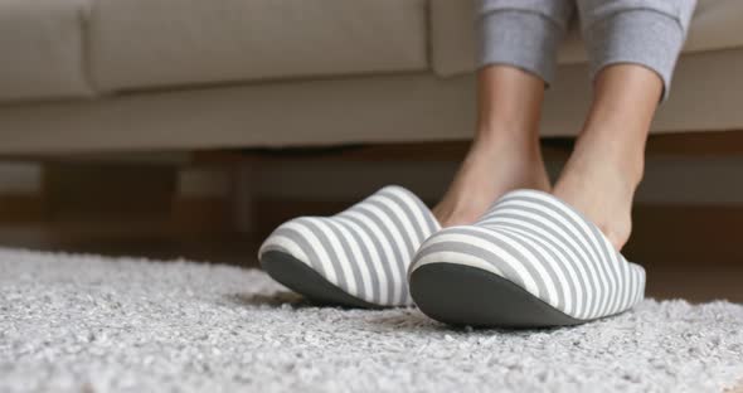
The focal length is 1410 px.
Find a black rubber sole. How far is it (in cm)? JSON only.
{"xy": [480, 299], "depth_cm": 97.5}
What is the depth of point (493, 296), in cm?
97.3
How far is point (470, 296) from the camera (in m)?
0.98
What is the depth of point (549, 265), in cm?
99.0
